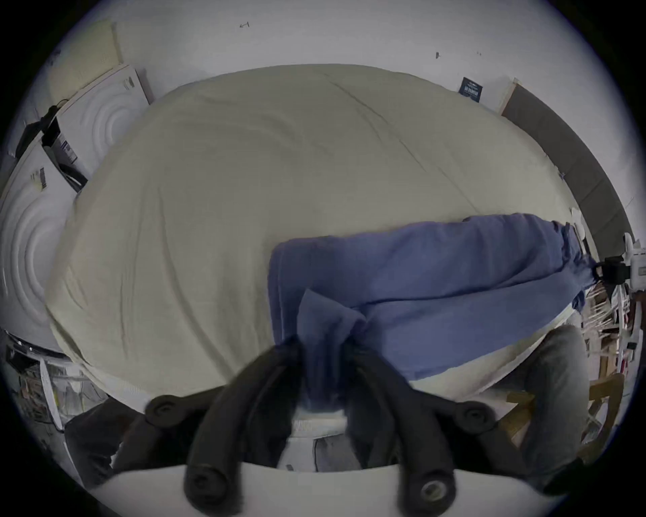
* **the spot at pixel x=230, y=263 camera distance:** 6.4 in
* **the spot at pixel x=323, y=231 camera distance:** 6.9 in
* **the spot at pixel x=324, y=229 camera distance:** 6.9 in
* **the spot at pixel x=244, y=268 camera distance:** 6.4 in
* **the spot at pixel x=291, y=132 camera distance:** 9.3 in
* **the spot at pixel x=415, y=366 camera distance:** 5.9 in
